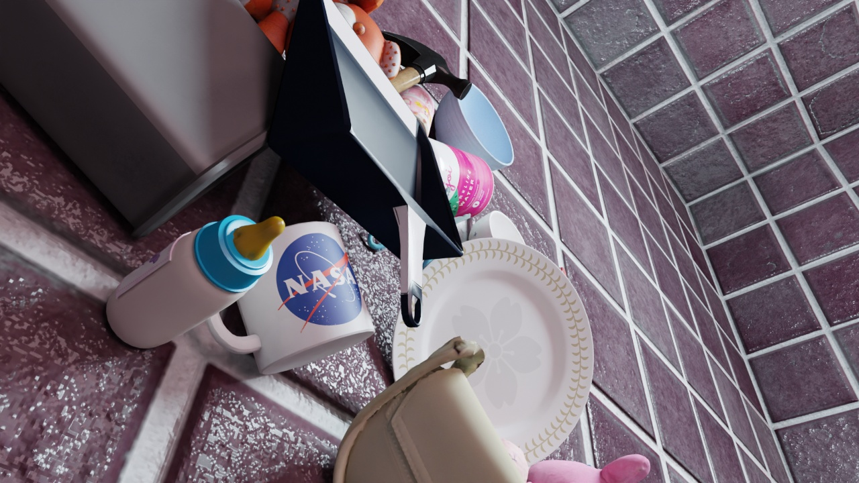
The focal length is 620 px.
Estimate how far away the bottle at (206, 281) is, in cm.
37.6
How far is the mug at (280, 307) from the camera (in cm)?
46.8
